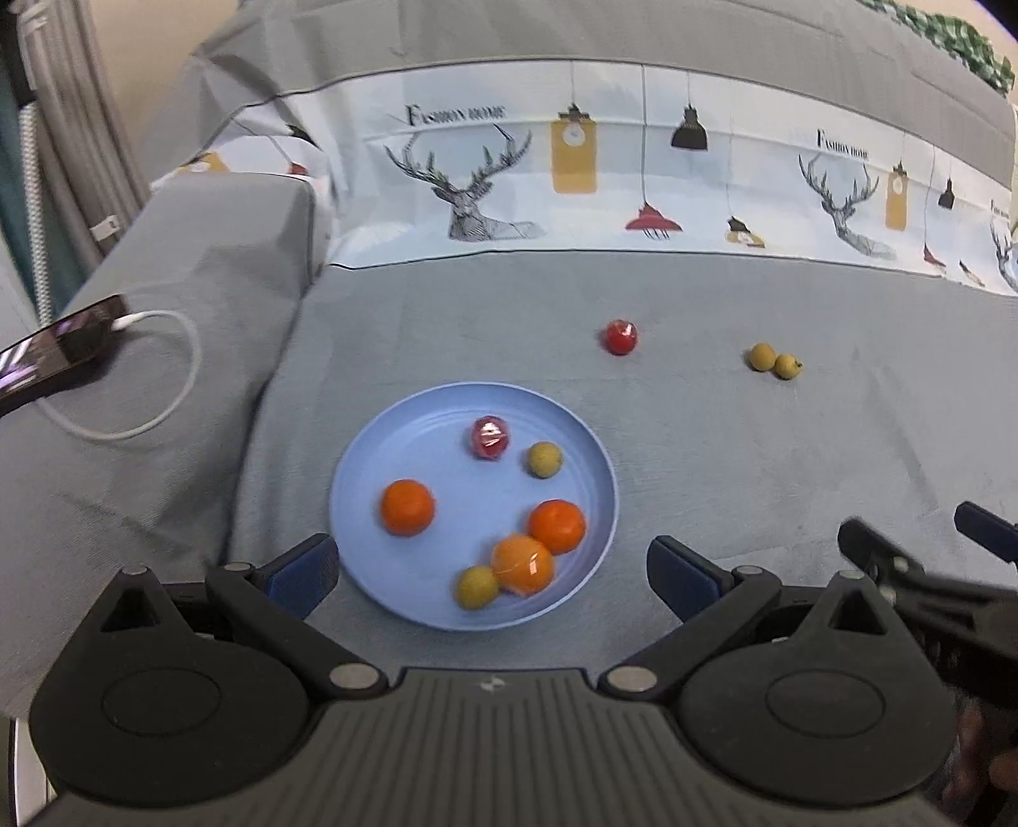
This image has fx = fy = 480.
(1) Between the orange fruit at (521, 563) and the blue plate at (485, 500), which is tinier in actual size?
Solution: the orange fruit
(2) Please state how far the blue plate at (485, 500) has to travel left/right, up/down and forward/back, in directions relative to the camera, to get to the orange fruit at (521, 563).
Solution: right 23 millimetres, then down 29 millimetres, then back 60 millimetres
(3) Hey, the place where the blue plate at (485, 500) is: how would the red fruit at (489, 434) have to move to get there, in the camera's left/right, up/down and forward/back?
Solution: left 3 millimetres, then down 47 millimetres, then back 8 millimetres
